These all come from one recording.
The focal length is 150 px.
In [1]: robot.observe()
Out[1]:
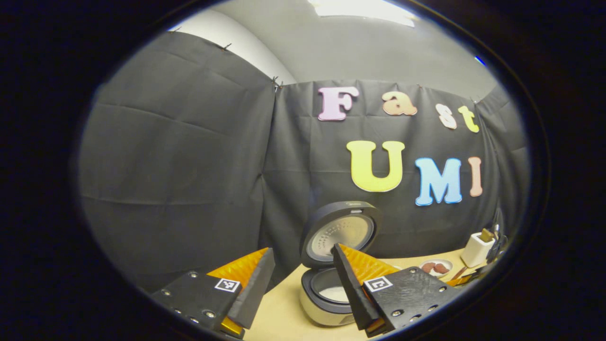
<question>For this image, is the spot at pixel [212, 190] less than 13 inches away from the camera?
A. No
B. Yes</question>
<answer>A</answer>
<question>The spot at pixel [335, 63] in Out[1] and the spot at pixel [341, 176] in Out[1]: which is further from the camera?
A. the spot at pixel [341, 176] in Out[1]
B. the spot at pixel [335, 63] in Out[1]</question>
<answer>B</answer>
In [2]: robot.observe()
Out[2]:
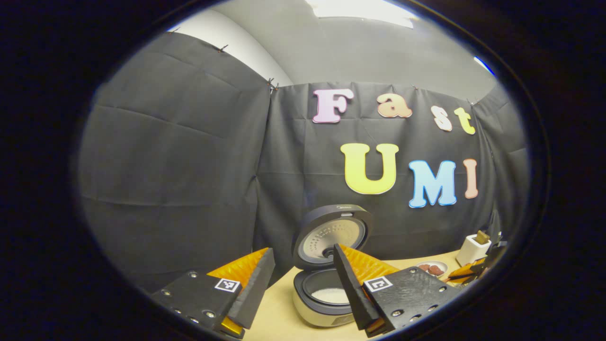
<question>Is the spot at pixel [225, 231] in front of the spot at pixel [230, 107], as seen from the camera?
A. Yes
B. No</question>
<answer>A</answer>
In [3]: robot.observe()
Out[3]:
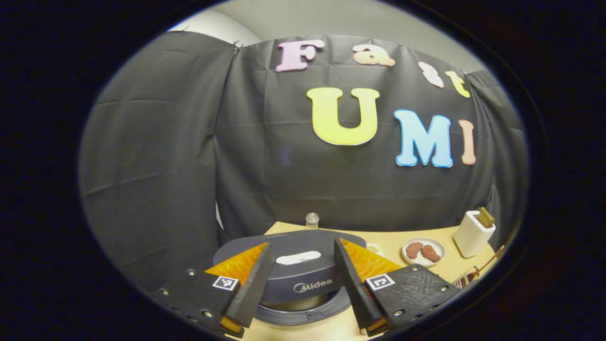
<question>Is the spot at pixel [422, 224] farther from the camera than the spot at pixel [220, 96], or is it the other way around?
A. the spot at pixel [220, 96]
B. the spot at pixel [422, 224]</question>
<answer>A</answer>
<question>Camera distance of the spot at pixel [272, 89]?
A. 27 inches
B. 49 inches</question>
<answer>A</answer>
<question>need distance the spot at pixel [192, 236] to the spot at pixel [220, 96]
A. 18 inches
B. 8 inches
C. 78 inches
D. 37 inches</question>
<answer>D</answer>
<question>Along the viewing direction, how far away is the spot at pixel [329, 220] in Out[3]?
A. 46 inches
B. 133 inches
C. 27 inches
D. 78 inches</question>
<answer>C</answer>
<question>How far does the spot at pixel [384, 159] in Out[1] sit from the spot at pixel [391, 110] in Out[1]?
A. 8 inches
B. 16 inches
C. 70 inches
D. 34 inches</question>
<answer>B</answer>
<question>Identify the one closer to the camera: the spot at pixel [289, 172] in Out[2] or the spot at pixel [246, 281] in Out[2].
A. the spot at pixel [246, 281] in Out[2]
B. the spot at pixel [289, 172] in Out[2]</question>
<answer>A</answer>
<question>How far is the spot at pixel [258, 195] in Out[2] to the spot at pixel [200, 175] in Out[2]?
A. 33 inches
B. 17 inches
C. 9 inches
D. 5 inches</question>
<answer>B</answer>
